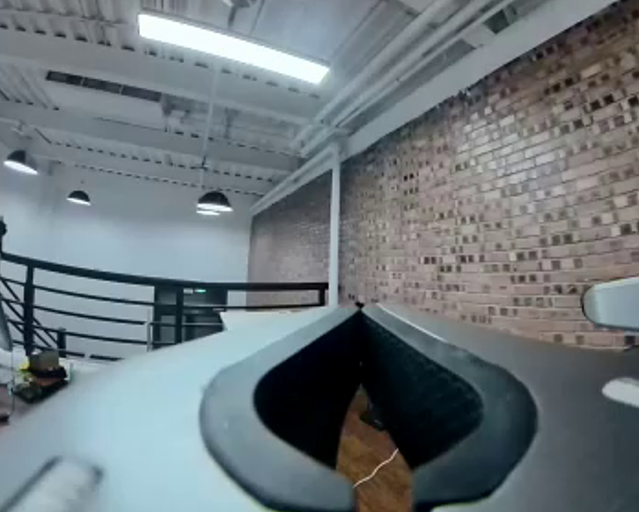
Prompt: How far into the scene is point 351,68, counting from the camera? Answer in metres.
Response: I'd estimate 2.203 m.

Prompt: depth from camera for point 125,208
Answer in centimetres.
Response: The depth is 498.3 cm.

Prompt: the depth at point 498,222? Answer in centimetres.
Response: 139.3 cm, roughly.

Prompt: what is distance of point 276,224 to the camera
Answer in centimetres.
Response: Maybe 480.9 cm.

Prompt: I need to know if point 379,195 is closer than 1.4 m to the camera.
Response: No.

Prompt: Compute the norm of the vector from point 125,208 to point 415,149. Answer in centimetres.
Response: It's about 547.7 cm.

